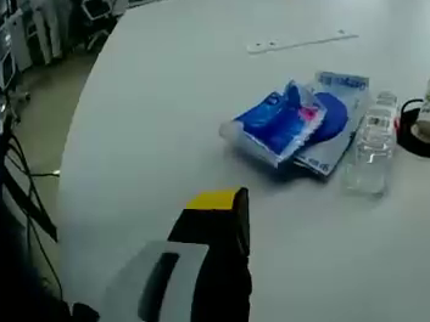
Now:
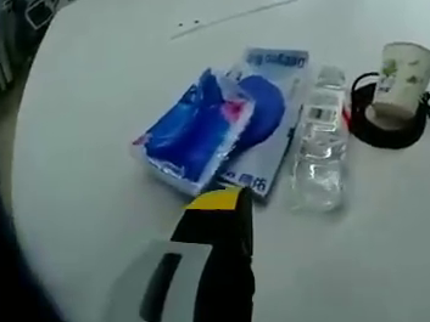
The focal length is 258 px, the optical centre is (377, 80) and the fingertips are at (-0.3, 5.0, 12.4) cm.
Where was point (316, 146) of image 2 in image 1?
[374, 142]
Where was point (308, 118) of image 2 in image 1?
[368, 124]
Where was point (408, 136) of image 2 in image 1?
out of view
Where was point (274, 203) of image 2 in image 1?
[333, 183]
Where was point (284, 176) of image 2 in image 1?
[344, 164]
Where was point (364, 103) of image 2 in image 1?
[410, 122]
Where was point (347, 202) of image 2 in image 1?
[389, 192]
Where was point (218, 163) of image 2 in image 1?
[297, 146]
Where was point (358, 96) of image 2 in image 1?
[406, 117]
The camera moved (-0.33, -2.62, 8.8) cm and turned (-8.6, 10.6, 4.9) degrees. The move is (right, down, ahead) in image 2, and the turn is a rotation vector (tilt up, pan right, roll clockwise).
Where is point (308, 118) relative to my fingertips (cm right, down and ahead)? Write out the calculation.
Match in image 1: (368, 124)
Lens distortion: small
Without the rotation = (368, 124) rotated by (8.6, -10.6, -4.9) degrees = (322, 88)
Disparity in y = 88 − 118 = -30 px
Pixels from centre = 88 − 80 = 8 px
Depth = (focal length × move down − pixels from centre × move ahead) / disparity = (258 × (-2.62) − 8 × 8.8) / (-30) = (-675.96 − 70.4) / (-30) = -746.36 / (-30) = 24.9 cm
Right of the camera ≈ -6.8 cm
Down from the camera ≈ 3.8 cm
Offset = (right, down, depth) − fingertips = (-6.8, 3.8, 24.9) − (-0.3, 5.0, 12.4) = (-6.5, -1.2, 12.5) cm
Would closing now pinch that exact spot? no
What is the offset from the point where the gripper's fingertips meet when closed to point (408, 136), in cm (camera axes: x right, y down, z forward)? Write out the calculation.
Match in image 1: out of view, so can't triangulate
Depth by eye ≈ 30.6 cm
Right of the camera ≈ 3.8 cm
Down from the camera ≈ 6.8 cm
Offset = (right, down, depth) − fingertips = (3.8, 6.8, 30.6) − (-0.3, 5.0, 12.4) = (4.1, 1.8, 18.2) cm
Would closing now pinch that exact spot? no
